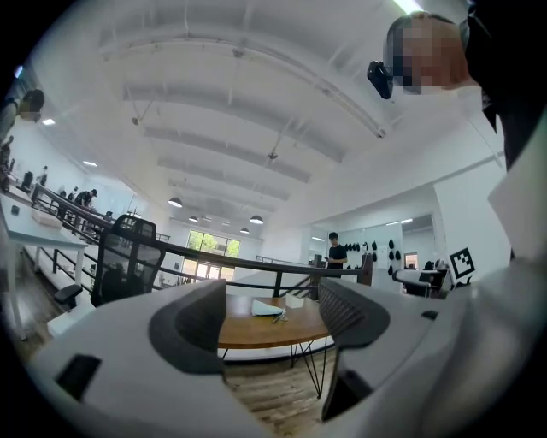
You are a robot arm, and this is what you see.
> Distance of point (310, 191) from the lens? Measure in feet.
13.5 ft
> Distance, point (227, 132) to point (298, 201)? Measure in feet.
10.6 ft
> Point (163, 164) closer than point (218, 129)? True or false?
false
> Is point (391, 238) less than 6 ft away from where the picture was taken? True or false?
false
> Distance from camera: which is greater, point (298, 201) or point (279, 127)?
point (298, 201)
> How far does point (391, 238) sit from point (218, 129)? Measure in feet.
18.7 ft
